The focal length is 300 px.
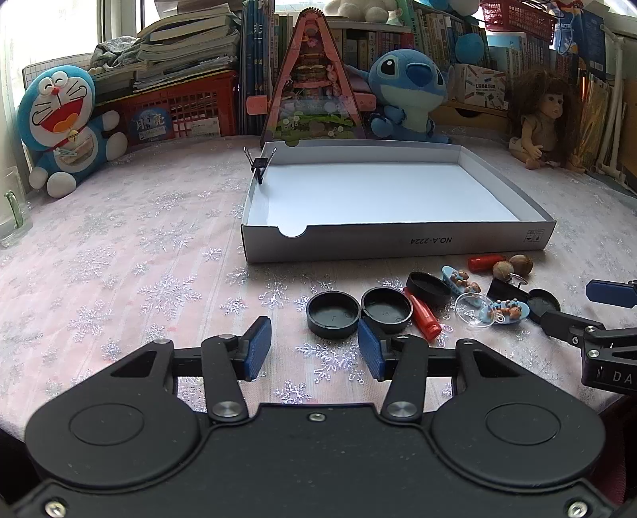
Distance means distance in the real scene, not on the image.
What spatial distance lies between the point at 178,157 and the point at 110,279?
0.32 m

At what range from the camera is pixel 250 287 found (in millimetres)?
211

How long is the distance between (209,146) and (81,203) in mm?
253

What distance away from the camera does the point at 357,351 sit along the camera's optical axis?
6.57 inches

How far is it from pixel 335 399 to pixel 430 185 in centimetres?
30.1

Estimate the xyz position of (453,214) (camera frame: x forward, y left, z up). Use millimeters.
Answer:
(296, -148, 40)

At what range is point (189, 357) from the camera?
3.60 inches

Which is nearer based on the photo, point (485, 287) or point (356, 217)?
point (485, 287)

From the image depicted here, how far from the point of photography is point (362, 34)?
50.1cm

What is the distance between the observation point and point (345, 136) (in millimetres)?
489

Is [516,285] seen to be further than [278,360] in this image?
Yes

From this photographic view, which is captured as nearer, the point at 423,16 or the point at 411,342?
the point at 411,342

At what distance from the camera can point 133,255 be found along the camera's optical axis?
0.786ft

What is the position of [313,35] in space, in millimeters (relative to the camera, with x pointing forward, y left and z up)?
(384, 6, 345)

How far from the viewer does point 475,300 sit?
0.632 ft

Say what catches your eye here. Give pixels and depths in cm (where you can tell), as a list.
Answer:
- binder clip (260,163): 31.5 cm
- glass (12,217)
- pink triangular toy house (313,96): 45.5 cm
- shallow white box tray (398,241): 22.6 cm

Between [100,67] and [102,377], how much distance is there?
69.0 cm

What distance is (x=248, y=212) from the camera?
9.45 inches
